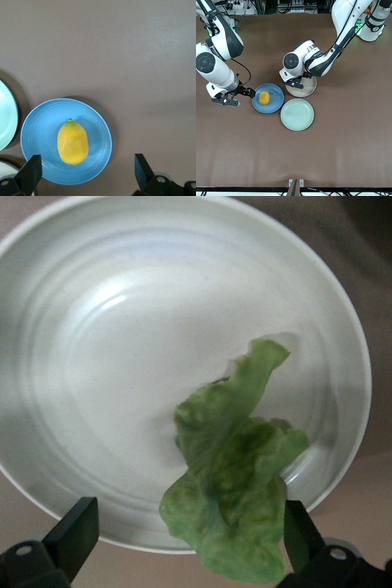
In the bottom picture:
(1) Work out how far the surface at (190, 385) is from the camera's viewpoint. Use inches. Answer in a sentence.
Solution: It's roughly 6.8in from the lens.
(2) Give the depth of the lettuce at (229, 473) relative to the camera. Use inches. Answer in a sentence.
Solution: I'd say 6.3in.
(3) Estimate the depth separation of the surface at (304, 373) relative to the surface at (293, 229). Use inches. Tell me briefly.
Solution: 0.9in behind.
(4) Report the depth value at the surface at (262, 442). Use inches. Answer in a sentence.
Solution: It's roughly 6.2in from the lens.
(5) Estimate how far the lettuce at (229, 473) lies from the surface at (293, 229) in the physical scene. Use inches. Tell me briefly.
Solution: Around 4.7in.
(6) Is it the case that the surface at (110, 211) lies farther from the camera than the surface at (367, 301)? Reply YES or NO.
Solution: NO
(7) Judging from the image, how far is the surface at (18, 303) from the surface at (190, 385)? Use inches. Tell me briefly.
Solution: Best guess: 3.5in.
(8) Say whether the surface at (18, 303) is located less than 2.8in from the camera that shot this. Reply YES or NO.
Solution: NO
